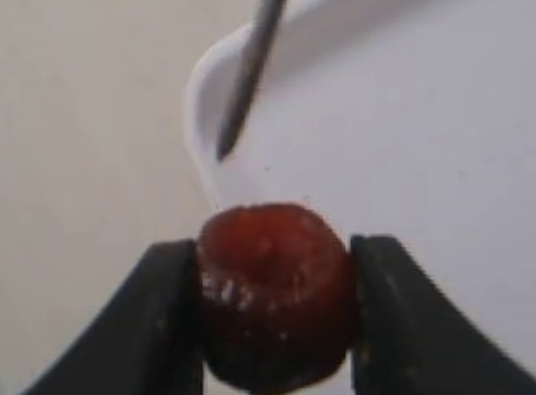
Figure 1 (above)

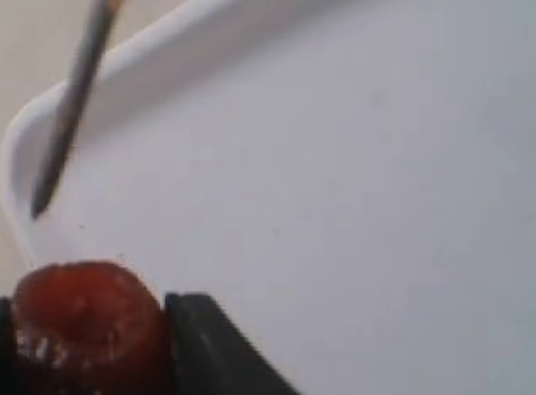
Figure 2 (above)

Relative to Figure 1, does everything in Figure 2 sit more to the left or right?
left
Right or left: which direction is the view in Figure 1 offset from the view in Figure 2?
left
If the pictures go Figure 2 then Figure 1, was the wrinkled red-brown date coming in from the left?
yes
